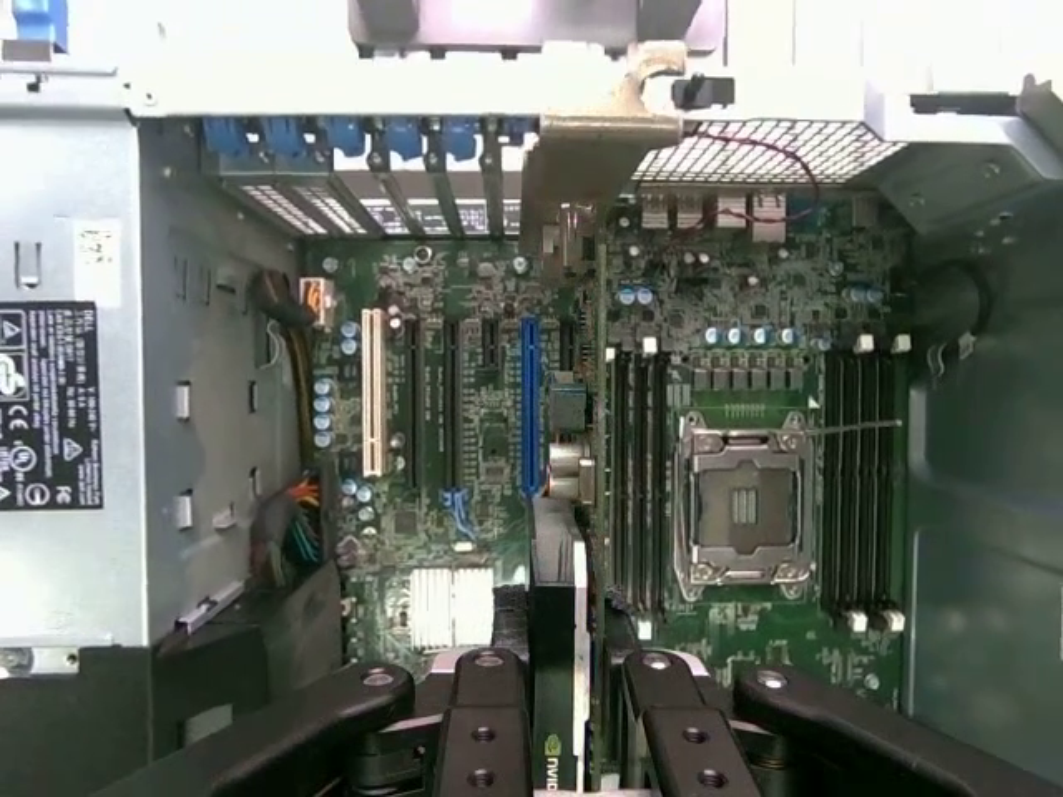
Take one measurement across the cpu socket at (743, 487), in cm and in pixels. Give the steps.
True span ≈ 8.3 cm
Edges: (743, 429), (743, 583)
Span in pixels = 583 - 429 = 154 px
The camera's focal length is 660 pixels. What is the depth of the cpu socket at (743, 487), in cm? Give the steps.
Depth = focal length * true span / span in pixels = 660 * 8.3 / 154 = 35.6 cm
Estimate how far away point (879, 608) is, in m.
0.34
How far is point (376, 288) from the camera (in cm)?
34.4
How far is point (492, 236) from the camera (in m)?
0.34
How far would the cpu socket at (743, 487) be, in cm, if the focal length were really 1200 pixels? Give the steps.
Depth = focal length * true span / span in pixels = 1200 * 8.3 / 154 = 64.7 cm
